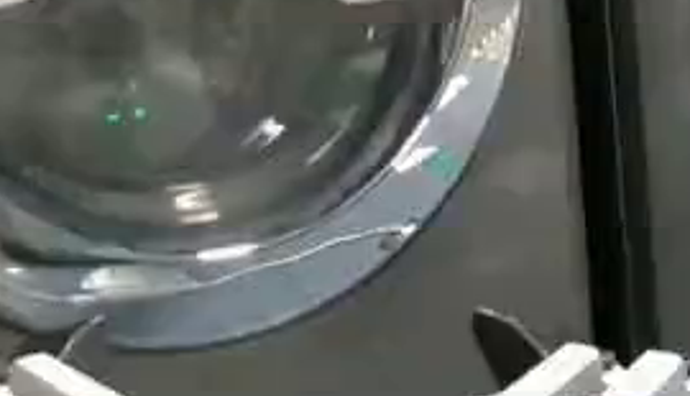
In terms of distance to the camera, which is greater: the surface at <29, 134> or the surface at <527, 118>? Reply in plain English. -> Farther: the surface at <527, 118>
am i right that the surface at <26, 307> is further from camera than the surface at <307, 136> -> no
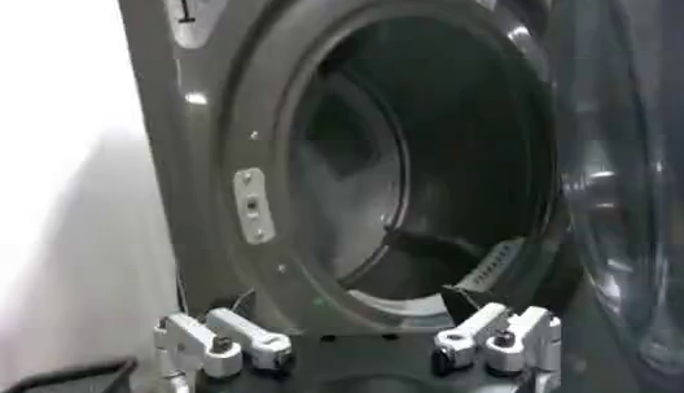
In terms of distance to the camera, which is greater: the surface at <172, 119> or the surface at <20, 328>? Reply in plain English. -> Farther: the surface at <20, 328>
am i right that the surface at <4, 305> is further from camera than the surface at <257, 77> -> yes
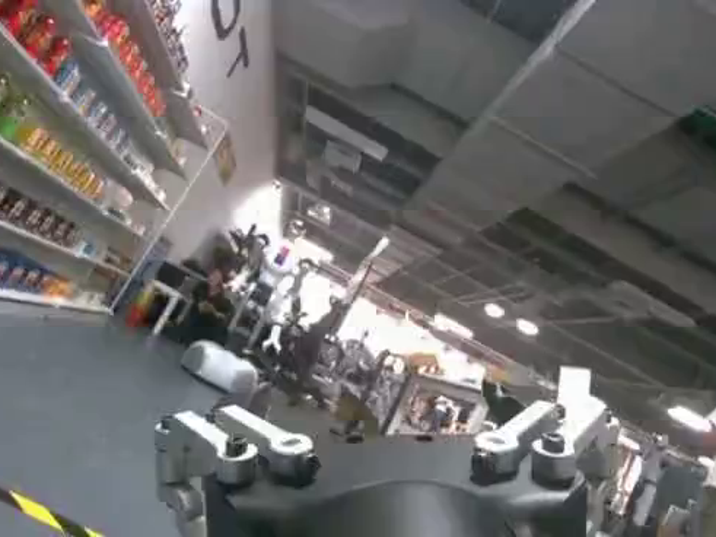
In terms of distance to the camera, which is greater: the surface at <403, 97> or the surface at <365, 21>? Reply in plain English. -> Farther: the surface at <403, 97>
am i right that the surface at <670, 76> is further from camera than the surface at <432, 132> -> no
